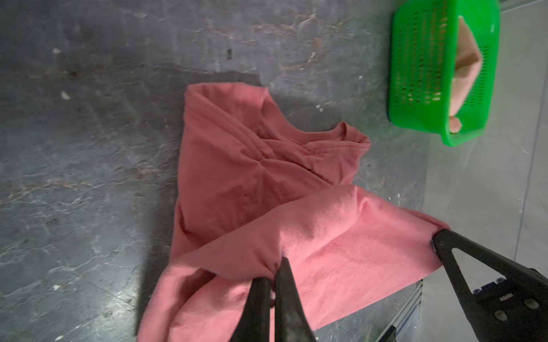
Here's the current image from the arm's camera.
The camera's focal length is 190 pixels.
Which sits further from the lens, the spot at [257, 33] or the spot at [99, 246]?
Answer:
the spot at [257, 33]
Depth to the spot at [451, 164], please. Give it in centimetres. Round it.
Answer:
about 55cm
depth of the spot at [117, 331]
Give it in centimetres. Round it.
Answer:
about 15cm
